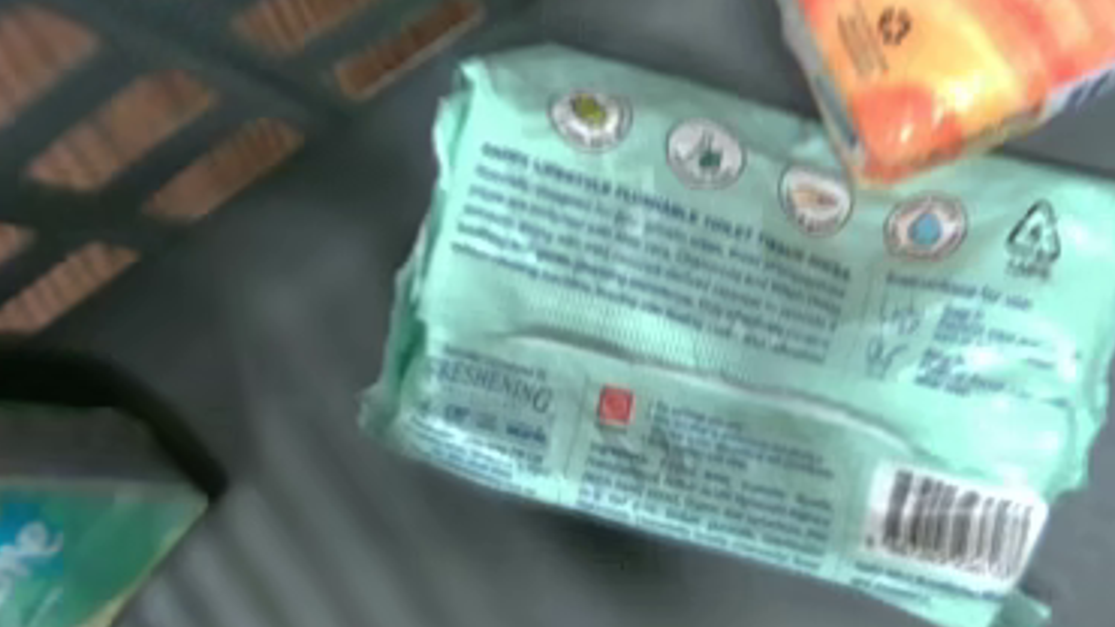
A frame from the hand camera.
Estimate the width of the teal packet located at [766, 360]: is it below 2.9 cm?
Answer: No.
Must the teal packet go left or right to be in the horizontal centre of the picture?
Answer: left
